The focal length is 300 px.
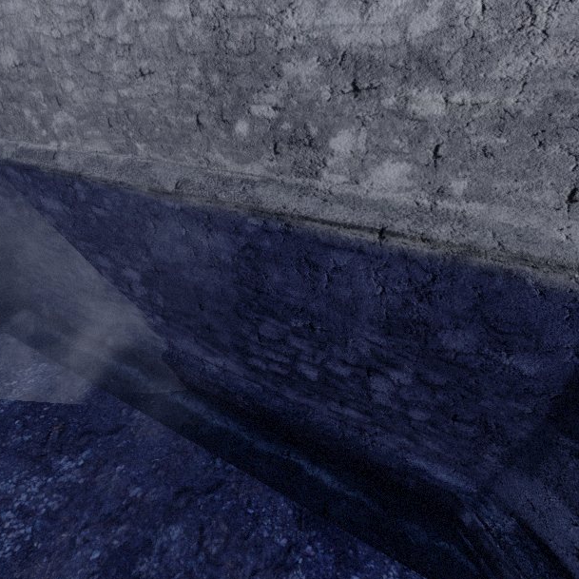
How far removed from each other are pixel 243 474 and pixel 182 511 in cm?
58

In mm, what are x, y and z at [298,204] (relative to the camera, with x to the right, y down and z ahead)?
(57, -561, 2009)

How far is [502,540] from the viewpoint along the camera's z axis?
215 centimetres

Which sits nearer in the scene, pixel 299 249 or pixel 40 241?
pixel 299 249

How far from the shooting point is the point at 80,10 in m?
2.22

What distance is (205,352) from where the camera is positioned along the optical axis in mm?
3269

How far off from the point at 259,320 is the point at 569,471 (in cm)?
223

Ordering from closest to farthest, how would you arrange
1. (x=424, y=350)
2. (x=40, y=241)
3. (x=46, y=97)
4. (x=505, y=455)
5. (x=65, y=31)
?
(x=424, y=350) → (x=505, y=455) → (x=65, y=31) → (x=46, y=97) → (x=40, y=241)

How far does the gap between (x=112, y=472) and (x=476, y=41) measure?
4044 mm

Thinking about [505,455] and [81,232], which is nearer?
[505,455]

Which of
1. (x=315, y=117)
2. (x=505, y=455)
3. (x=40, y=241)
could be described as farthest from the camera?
(x=40, y=241)

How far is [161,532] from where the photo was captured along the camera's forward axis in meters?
2.48

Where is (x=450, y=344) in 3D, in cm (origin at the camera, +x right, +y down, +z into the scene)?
(100, 34, 190)

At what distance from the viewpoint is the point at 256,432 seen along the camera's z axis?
3198mm

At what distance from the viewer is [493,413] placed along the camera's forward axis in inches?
79.4

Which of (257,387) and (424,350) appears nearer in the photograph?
(424,350)

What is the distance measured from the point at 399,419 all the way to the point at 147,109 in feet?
10.3

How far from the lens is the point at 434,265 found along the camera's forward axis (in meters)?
1.71

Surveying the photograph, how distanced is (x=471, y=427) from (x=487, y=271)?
124 centimetres

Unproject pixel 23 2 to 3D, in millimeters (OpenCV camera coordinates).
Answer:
(-2132, -2302, 2429)

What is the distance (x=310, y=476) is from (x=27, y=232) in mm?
4349

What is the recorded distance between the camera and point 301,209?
1.99 meters

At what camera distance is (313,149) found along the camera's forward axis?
190 centimetres
